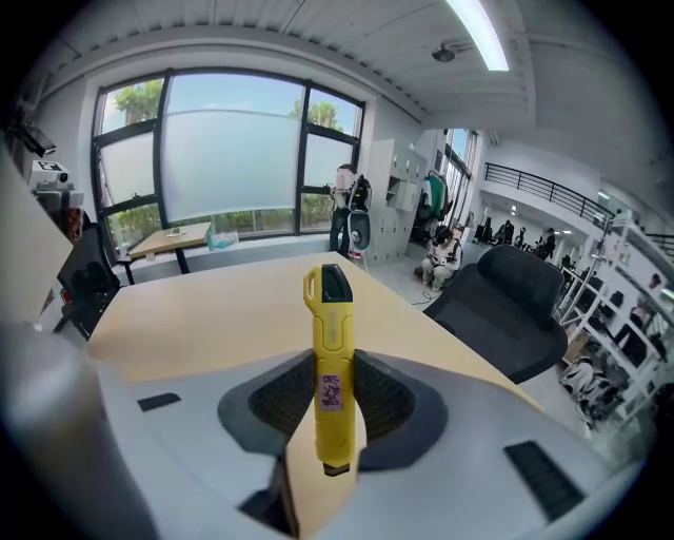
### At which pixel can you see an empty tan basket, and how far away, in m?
This image doesn't seem to have an empty tan basket in it.

### How far is the yellow utility knife from me, looking through this camera?
0.10 m

